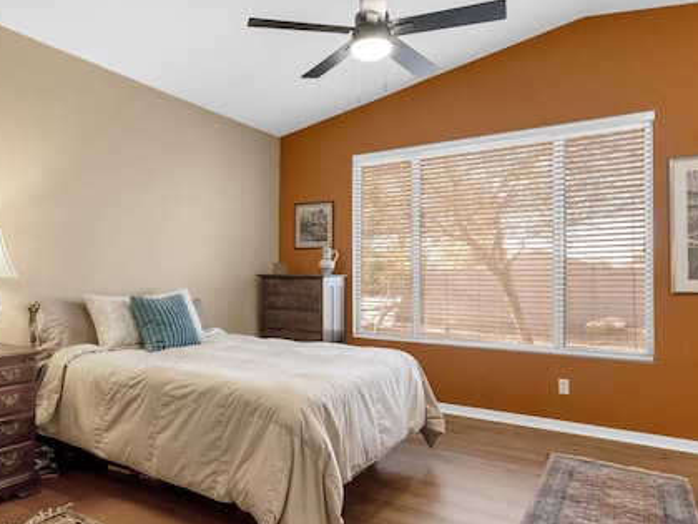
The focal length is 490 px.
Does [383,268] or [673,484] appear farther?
[383,268]

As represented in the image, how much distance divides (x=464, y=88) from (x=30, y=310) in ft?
12.9

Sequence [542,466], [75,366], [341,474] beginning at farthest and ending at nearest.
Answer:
[542,466], [75,366], [341,474]

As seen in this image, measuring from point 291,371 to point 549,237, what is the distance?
265 cm

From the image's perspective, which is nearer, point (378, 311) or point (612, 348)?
point (612, 348)

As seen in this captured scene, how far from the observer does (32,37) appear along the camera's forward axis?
9.98 ft

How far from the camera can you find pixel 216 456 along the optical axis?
7.25 ft

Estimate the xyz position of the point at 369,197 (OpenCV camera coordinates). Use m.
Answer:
(0.18, -0.65, 5.02)

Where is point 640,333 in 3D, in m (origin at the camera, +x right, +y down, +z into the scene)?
(2.14, 0.54, 3.89)

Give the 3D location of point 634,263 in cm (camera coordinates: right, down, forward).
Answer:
(209, 2, 391)

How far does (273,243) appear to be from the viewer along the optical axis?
17.8 ft

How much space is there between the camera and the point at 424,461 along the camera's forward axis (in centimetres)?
329

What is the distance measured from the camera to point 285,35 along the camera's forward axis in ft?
11.7

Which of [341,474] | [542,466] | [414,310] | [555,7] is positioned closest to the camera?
[341,474]

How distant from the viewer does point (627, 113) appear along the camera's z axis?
3915 millimetres

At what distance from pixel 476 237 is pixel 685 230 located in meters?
1.45

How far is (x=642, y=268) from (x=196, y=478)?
3.45 metres

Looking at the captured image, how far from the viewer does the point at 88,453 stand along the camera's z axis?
114 inches

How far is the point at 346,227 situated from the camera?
5.08 meters

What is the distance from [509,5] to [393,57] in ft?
4.52

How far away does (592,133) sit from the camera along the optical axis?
4059 mm

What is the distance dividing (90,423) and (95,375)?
0.27m

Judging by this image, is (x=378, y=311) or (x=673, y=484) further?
(x=378, y=311)
